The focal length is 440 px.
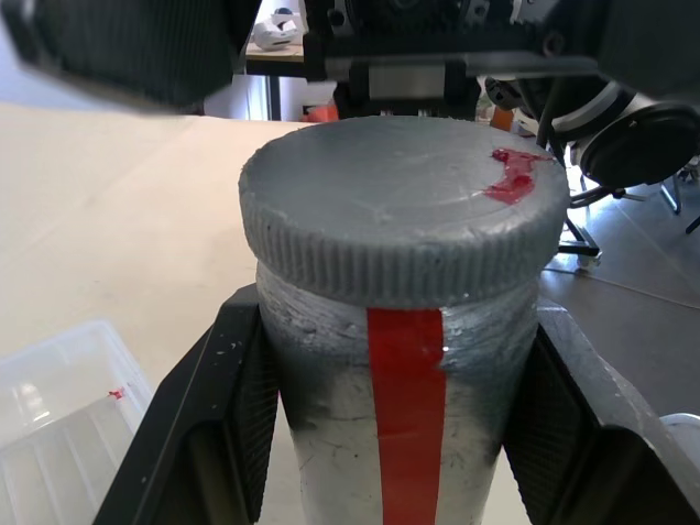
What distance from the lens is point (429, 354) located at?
58 mm

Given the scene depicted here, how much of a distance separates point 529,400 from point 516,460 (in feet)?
0.04

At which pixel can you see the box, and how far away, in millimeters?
(58, 428), 218 millimeters

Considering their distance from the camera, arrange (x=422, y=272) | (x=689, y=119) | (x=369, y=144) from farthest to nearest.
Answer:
1. (x=689, y=119)
2. (x=369, y=144)
3. (x=422, y=272)

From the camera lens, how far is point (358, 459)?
0.07 meters

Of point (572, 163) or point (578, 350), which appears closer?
point (578, 350)

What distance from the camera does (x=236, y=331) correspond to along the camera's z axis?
0.234 ft

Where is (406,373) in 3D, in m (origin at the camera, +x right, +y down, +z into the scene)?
(0.008, 0.015, 0.060)

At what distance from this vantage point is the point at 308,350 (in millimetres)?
64

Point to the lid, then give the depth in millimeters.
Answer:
(401, 208), 57 millimeters

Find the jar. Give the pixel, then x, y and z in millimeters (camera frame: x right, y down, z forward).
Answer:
[401, 424], at (8, 24, 65)

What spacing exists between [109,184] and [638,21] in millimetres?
508

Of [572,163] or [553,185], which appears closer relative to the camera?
[553,185]

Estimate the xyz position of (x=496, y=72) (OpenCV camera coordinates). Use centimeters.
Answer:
(3.6, -4.7, 10.6)

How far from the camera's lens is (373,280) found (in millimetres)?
53

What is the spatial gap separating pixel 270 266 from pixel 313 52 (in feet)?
0.25

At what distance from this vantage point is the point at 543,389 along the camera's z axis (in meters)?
0.07

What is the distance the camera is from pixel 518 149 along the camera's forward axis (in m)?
0.07

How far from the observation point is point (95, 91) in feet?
0.22

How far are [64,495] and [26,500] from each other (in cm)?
1.5
